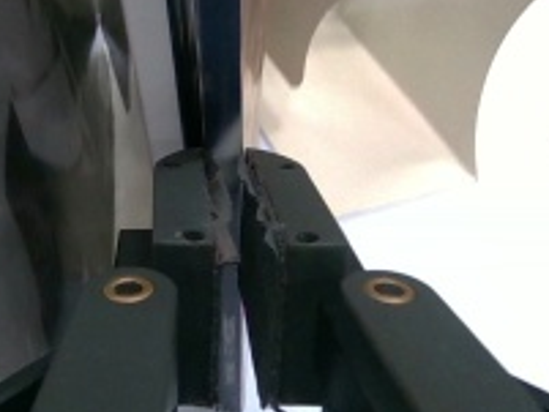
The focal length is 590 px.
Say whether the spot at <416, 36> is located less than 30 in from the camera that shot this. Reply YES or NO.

YES

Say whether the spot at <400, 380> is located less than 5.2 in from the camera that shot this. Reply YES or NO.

YES

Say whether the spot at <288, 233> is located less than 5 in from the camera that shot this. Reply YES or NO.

YES

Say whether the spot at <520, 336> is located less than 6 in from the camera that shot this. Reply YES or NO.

NO

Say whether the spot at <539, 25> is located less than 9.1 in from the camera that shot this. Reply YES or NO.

NO

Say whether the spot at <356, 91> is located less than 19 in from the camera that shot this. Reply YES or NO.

YES

